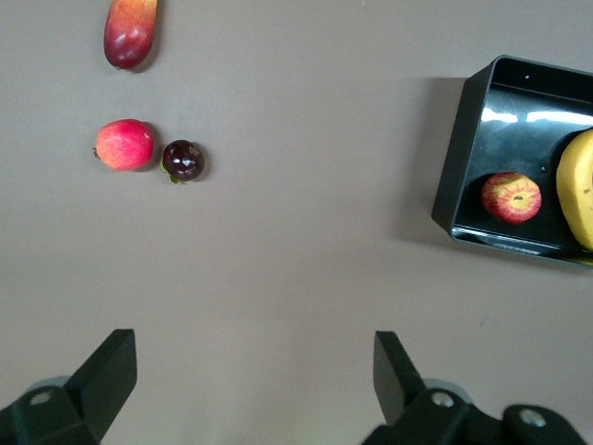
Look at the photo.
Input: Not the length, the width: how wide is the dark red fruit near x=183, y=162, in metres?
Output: 0.059
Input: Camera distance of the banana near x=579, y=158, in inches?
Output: 22.5
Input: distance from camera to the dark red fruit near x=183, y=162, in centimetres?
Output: 57.6
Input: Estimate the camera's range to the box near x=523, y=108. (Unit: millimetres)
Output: 603
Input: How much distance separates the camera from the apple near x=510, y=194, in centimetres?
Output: 55.4
